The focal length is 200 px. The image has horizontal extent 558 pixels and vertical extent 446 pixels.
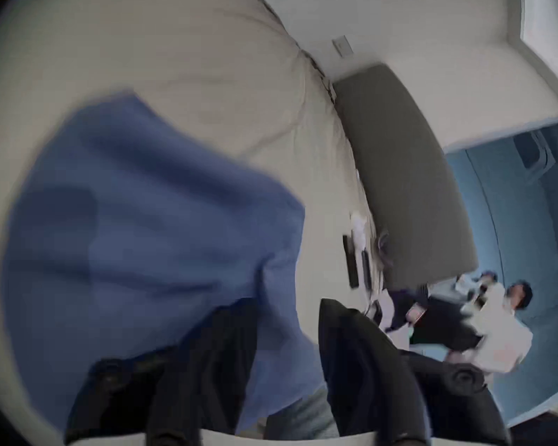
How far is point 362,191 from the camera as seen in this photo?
0.945 meters

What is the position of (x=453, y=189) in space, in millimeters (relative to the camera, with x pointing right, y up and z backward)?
(809, 152, -685)

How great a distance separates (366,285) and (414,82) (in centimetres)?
142.1

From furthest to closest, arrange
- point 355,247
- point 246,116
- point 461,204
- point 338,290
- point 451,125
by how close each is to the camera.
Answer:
point 451,125 → point 461,204 → point 355,247 → point 338,290 → point 246,116

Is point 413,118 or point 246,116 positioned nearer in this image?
point 246,116

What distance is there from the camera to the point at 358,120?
3.494 feet

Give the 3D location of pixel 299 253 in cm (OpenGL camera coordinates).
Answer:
(3.1, -4.6, -29.9)

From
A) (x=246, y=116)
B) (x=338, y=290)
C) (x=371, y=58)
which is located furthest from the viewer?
(x=371, y=58)

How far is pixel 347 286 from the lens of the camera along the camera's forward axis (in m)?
0.448

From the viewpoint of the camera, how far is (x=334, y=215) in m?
0.487

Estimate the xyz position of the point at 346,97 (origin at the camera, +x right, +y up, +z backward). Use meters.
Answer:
(0.463, 0.876, -1.152)

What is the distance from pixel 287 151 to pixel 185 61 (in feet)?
0.765

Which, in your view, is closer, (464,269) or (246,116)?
(246,116)

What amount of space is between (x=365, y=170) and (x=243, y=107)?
35.43 inches

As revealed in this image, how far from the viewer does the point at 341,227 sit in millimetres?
513

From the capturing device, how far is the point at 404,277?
773mm

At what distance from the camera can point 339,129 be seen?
95.9cm

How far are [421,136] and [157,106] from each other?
1149mm

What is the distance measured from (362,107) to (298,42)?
24.28 inches

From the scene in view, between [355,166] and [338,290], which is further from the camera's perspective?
[355,166]

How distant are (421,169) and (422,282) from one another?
54.9 cm

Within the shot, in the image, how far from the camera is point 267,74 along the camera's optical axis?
1.245 ft

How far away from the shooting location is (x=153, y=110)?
0.144 metres
